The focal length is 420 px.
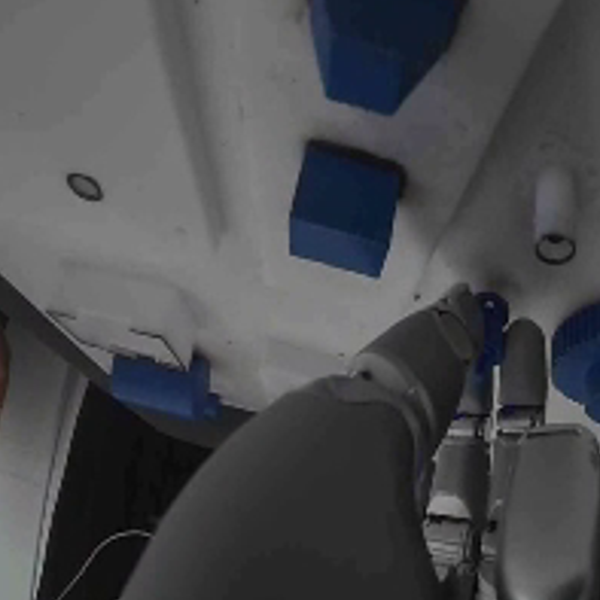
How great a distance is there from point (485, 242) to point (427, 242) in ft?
0.056

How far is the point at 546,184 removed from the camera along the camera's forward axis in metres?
0.077

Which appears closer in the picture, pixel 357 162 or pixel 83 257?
pixel 357 162

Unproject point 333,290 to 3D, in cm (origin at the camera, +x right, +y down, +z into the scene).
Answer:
(1.1, -0.2, 13.4)

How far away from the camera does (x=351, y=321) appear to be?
0.528 ft

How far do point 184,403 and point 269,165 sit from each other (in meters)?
0.176

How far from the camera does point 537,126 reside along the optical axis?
7.3cm

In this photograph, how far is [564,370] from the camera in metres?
0.113

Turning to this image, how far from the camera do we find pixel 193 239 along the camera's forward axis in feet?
0.431

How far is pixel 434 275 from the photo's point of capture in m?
0.122

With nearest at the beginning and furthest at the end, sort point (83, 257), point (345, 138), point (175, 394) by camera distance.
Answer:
1. point (345, 138)
2. point (83, 257)
3. point (175, 394)

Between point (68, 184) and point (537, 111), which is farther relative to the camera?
point (68, 184)

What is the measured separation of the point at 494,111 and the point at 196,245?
9.5cm

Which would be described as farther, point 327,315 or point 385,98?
point 327,315

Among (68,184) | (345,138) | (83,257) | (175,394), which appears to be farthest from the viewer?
(175,394)

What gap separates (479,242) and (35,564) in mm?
1924

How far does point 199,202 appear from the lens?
4.56 inches

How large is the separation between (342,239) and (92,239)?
4.76 inches

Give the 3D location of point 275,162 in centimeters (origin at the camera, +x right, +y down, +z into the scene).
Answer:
(-0.6, -2.5, 9.4)

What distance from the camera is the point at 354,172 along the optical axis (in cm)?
8.5

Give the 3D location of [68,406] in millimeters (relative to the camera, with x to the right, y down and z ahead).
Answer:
(-991, 298, 1608)

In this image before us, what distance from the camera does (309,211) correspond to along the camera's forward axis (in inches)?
3.26

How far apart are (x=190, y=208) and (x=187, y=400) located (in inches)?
5.74
